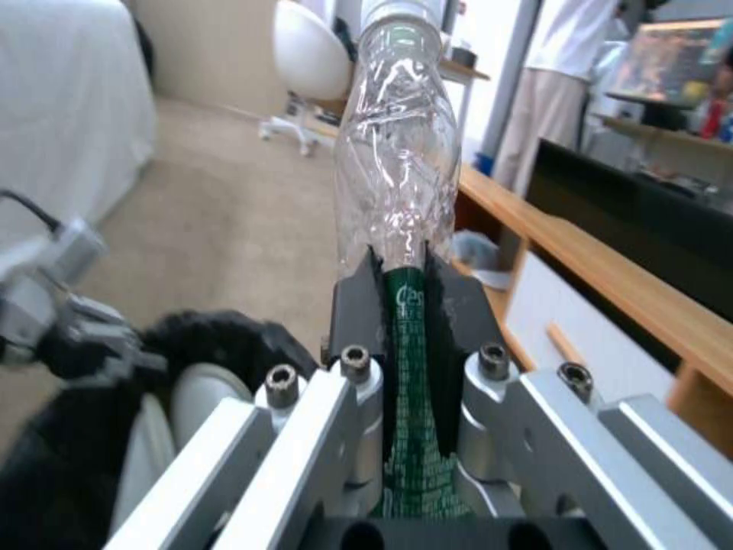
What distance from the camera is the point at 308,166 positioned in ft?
8.601

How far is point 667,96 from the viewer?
78.77 inches

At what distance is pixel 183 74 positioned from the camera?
304.5 cm

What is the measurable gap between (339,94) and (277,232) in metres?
1.527

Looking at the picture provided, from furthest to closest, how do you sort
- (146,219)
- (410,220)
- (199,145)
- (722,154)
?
(199,145) → (722,154) → (146,219) → (410,220)

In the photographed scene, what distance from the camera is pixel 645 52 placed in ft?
7.065

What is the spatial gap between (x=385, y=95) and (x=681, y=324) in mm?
830

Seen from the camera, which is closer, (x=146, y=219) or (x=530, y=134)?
(x=146, y=219)

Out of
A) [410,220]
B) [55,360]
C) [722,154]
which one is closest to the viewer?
[410,220]

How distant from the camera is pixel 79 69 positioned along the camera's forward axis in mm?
1117

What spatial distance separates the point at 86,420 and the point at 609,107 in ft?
9.547

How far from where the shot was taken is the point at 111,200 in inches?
52.11

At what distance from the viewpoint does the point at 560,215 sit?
1340 mm

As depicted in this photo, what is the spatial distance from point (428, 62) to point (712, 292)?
109.1 cm

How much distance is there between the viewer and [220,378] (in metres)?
0.377

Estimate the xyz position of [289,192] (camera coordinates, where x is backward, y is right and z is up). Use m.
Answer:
(-2.057, -0.422, 0.329)

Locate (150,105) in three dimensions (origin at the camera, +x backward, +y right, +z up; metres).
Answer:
(-1.702, -0.994, 0.576)

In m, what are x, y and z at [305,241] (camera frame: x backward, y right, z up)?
(-1.612, -0.265, 0.101)

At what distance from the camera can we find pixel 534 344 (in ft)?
3.188

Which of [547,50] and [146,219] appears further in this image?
[547,50]

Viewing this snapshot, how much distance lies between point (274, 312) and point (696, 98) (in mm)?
2219

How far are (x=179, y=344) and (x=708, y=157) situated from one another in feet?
7.183
